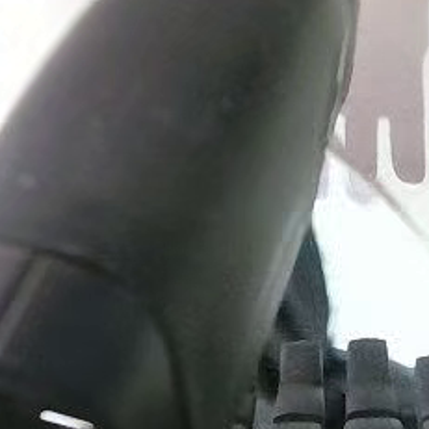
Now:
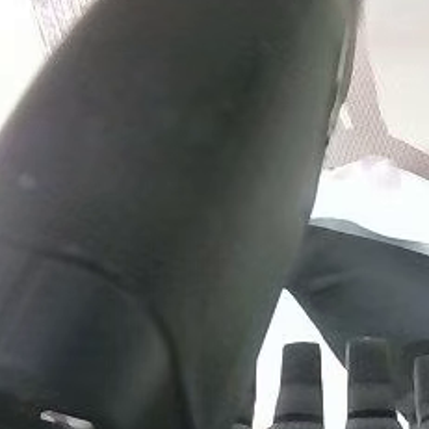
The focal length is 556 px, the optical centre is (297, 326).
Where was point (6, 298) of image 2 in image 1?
on the gripper
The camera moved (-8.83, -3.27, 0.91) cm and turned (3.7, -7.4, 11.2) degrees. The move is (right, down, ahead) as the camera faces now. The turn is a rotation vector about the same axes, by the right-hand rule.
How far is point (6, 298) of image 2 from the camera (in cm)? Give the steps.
Same point in image 1: it moves with the camera, so can't triangulate
Depth ≈ 4.8 cm
